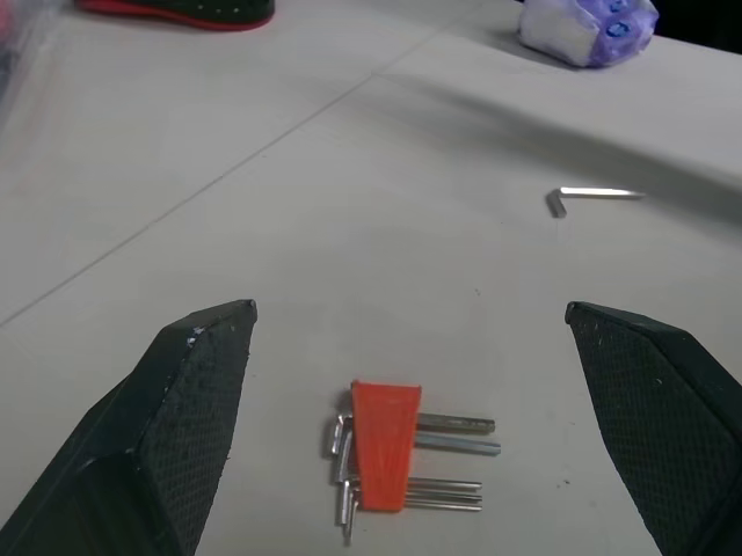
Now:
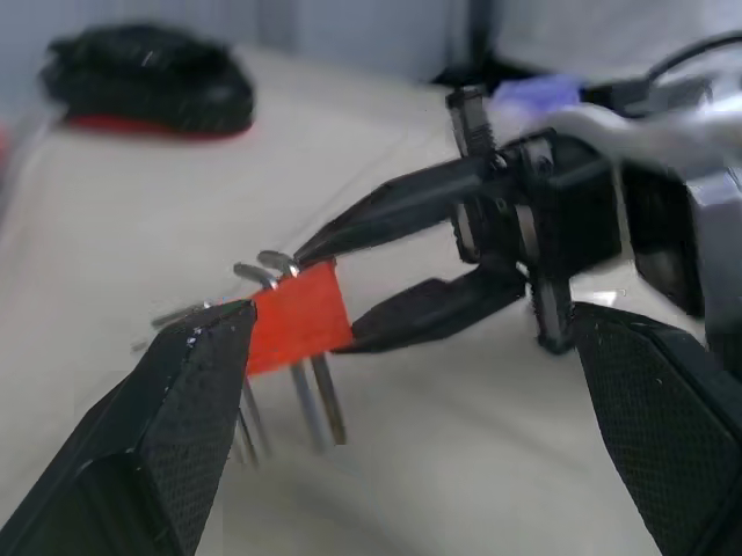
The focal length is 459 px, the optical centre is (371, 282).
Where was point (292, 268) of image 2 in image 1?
moved
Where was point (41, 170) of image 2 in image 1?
[51, 49]
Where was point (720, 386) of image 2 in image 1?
on the gripper
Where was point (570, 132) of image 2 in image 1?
out of view
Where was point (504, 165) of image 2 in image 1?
moved
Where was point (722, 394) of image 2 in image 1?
on the gripper
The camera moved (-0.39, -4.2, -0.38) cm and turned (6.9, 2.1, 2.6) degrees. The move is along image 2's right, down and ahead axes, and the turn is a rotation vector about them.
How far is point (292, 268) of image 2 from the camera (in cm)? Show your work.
In image 1: it moved, so can't triangulate
Estimated depth ≈ 13.2 cm
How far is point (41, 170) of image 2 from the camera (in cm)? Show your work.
In image 1: (51, 49)
Lens distortion: too large to triangulate
Estimated depth ≈ 40.1 cm
